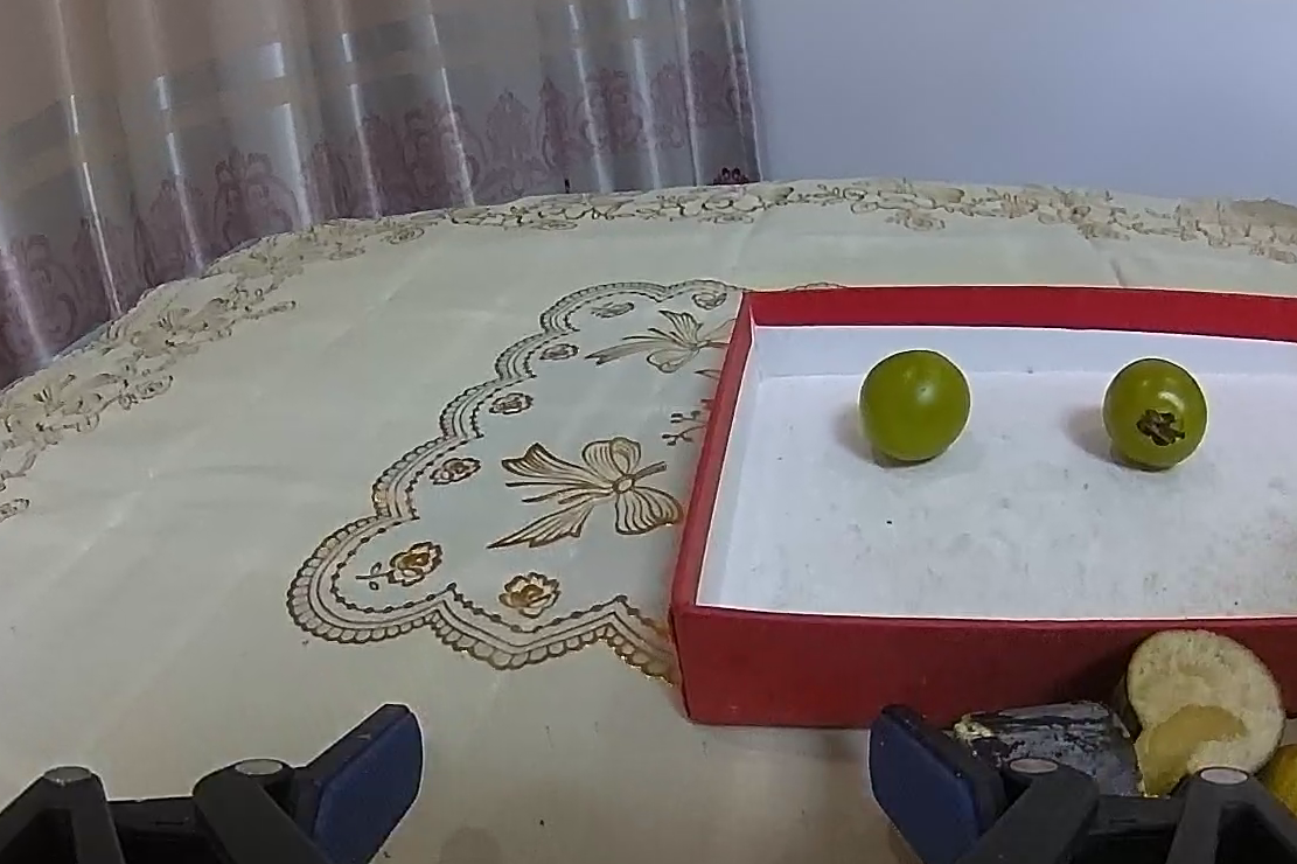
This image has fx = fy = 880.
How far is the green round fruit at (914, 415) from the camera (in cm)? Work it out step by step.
Physical span ≈ 3.4 cm
Opposite edges: (914, 350), (914, 461)
Span in the image = 461 - 350 = 111 px
Depth = focal length × physical span / span in the image = 880 × 3.4 / 111 = 27.0 cm
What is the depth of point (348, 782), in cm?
11.0
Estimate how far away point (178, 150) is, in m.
0.764
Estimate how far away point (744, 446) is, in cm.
28.3
